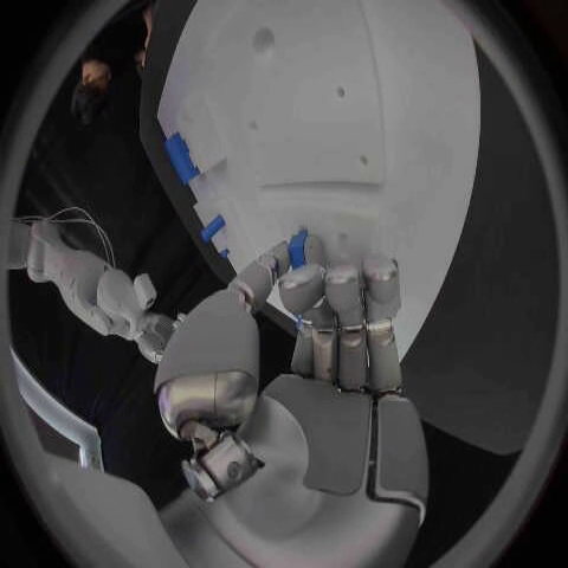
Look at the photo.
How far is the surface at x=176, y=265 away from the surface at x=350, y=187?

The surface at x=176, y=265 and the surface at x=350, y=187 sit about 49.8 in from each other.

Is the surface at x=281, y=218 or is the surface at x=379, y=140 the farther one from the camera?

Of the surface at x=281, y=218 and the surface at x=379, y=140, the camera is farther from the surface at x=281, y=218.

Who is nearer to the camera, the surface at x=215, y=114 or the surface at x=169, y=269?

Comparing the surface at x=215, y=114 and the surface at x=169, y=269, the smaller distance from the camera belongs to the surface at x=215, y=114.

